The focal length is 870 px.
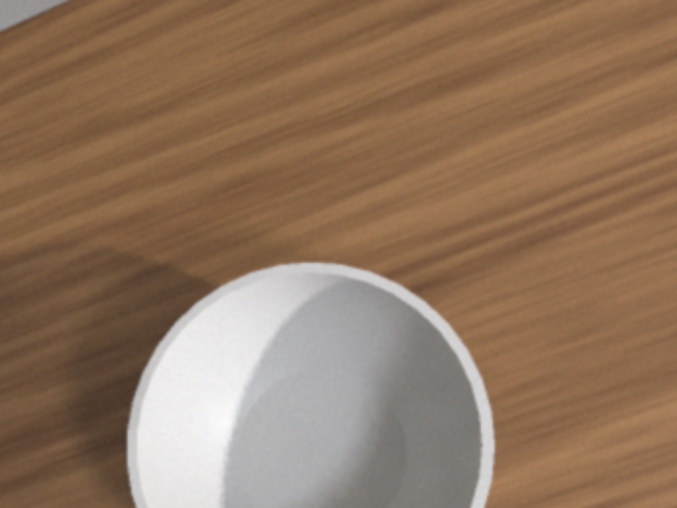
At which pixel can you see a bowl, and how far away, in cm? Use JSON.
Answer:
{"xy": [309, 446], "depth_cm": 26.6}

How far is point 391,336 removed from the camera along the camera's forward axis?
25.9cm

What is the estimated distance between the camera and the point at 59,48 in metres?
0.332

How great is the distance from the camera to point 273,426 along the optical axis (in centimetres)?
26.9

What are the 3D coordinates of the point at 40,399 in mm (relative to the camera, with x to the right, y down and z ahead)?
(-102, 50, 286)

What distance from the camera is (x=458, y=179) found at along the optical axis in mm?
293

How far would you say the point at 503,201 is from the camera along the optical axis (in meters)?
0.289

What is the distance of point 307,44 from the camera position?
0.318 meters

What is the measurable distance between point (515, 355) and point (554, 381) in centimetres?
1.3

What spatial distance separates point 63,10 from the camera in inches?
13.28

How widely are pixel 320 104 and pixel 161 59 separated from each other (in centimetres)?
6.4

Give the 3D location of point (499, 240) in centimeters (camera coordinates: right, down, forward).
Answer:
(5.0, -0.4, 28.5)

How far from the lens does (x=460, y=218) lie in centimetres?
28.9
